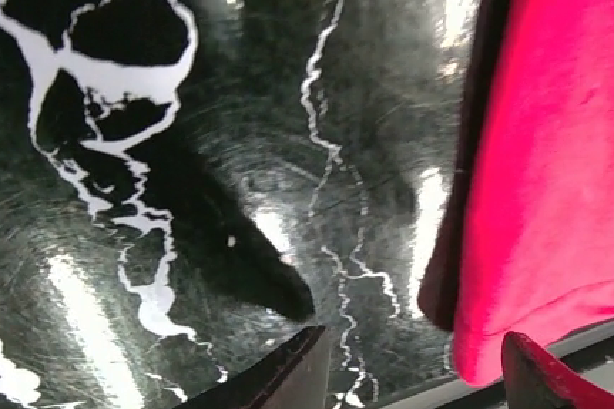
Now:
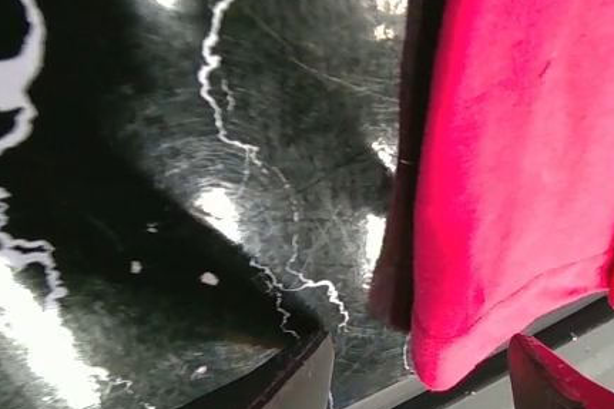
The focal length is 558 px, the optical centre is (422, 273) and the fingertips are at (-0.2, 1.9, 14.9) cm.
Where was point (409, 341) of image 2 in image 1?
[451, 339]
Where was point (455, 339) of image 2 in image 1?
[492, 338]
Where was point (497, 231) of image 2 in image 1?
[538, 241]
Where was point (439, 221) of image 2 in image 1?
[484, 226]
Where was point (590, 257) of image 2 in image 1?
out of view
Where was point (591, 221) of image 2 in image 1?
out of view
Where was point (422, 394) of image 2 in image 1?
[459, 398]
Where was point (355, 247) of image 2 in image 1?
[411, 244]
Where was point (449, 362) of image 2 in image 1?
[487, 359]
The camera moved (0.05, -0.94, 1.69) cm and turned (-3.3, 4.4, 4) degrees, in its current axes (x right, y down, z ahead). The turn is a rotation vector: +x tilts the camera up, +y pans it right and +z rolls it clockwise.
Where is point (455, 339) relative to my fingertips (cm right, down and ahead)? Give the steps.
Match in image 1: (492, 338)
Lens distortion: small
Corrected for the turn = (492, 338) rotated by (3.3, -4.4, -4) degrees = (452, 302)
Parallax in y = 302 - 339 = -37 px
Pixels from centre = 302 - 273 = 29 px
Depth = (focal length * move down - pixels from centre * move ahead) / parallax = (558 * (-0.94) - 29 * 1.69) / (-37) = (-524.52 - 49.01) / (-37) = -573.53 / (-37) = 15.5 cm
Right of the camera = (x - centre x) * depth / focal length = (455 - 422) * 15.5 / 558 = 0.9 cm
Down from the camera = (y - centre y) * depth / focal length = (339 - 273) * 15.5 / 558 = 1.8 cm
From the fingertips = (right, down, depth) - fingertips = (0.9, 1.8, 15.5) - (-0.2, 1.9, 14.9) = (1.1, -0.1, 0.6) cm
Would the fingertips close on that exact spot? yes
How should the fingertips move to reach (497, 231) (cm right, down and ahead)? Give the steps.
Match in image 1: (538, 241)
Lens distortion: small
Corrected for the turn = (538, 241) rotated by (3.3, -4.4, -4) degrees = (491, 203)
Parallax in y = 203 - 231 = -28 px
Pixels from centre = 203 - 273 = -70 px
Depth = (focal length * move down - pixels from centre * move ahead) / parallax = (558 * (-0.94) - (-70) * 1.69) / (-28) = (-524.52 - (-118.3)) / (-28) = -406.22 / (-28) = 14.5 cm
Right of the camera = (x - centre x) * depth / focal length = (497 - 422) * 14.5 / 558 = 1.9 cm
Down from the camera = (y - centre y) * depth / focal length = (231 - 273) * 14.5 / 558 = -1.1 cm
From the fingertips = (right, down, depth) - fingertips = (1.9, -1.1, 14.5) - (-0.2, 1.9, 14.9) = (2.1, -3.0, -0.4) cm
Would the fingertips close on that exact spot? no
